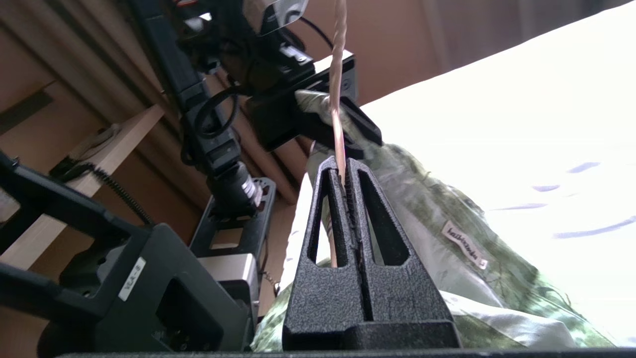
Comparing how far the bed at pixel (x=546, y=99) and pixel (x=581, y=176) are from the camera, the nearer is pixel (x=581, y=176).
The depth offset of pixel (x=51, y=57) relative to pixel (x=602, y=42) is 70.4 cm.
The distance from the bed at pixel (x=546, y=99) to pixel (x=507, y=221) is 27.9 cm.
Of the two, pixel (x=507, y=221) and pixel (x=16, y=62), the one nearest the camera is pixel (x=507, y=221).
Seen from the camera, pixel (x=488, y=84) lies at a depth of 63.9 cm.
